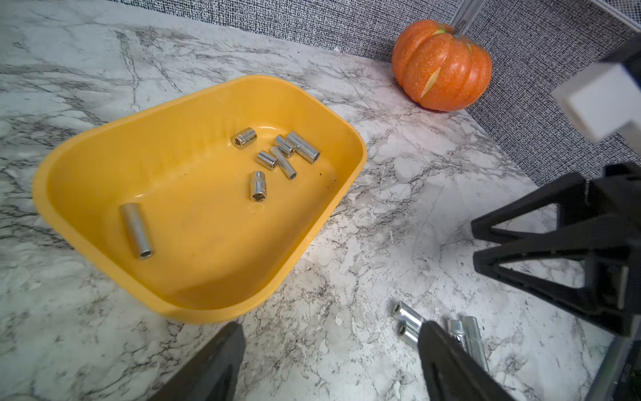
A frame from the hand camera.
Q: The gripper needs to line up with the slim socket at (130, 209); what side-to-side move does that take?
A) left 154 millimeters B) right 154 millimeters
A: A)
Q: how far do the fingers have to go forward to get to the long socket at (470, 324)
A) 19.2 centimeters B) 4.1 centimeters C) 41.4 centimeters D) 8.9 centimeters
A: D)
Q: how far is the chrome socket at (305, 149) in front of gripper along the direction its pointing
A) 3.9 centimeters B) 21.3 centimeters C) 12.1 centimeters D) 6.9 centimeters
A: B)
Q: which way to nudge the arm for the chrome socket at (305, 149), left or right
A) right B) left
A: B)
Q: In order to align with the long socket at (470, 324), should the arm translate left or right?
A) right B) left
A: A)
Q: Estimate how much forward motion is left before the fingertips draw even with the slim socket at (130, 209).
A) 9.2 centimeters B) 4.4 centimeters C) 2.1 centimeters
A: A)
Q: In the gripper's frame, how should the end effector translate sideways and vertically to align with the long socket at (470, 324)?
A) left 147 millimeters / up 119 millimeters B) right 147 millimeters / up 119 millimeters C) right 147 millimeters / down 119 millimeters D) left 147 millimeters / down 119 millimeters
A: C)
